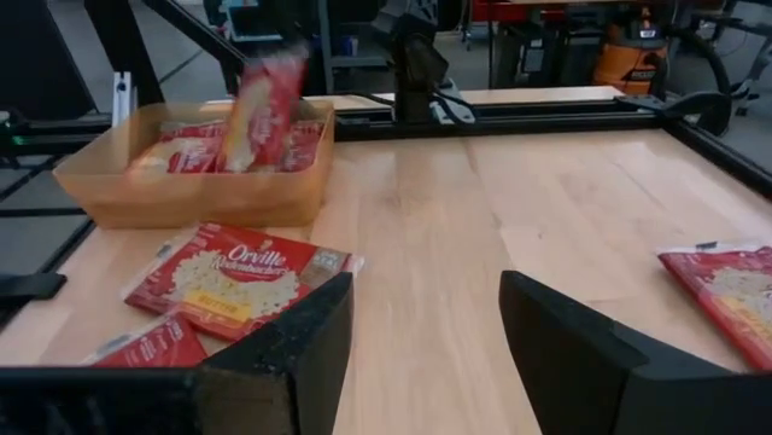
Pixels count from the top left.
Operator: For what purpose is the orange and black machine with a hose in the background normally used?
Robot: Vacuuming up dirt and debris.
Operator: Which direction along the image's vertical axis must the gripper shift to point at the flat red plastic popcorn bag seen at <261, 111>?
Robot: up
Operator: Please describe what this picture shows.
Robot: The picture shows a gripper's black fingers above a wooden table, with red popcorn packets lying on the table and in a tan container in a workshop setting.
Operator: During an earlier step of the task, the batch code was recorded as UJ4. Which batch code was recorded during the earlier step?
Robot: UJ4
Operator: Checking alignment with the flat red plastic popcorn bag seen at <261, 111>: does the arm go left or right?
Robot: left
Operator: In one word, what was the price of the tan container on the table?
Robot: Unknown
